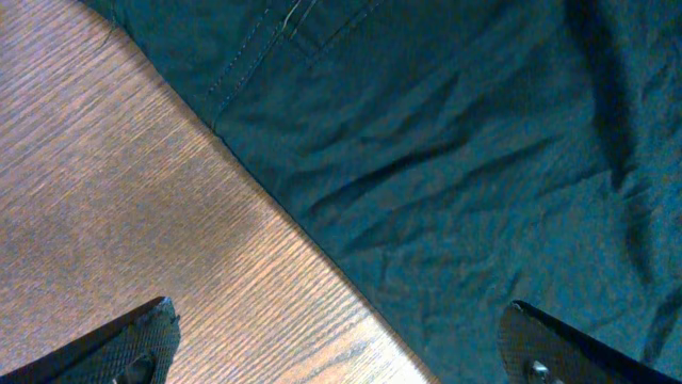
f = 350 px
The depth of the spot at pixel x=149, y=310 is 8.2 centimetres.
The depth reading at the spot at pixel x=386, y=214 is 19.4 centimetres.
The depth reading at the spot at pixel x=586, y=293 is 21.3 centimetres.
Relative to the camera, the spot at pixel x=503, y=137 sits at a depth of 21.1 centimetres.
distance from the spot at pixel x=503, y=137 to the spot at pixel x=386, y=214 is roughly 8.9 centimetres
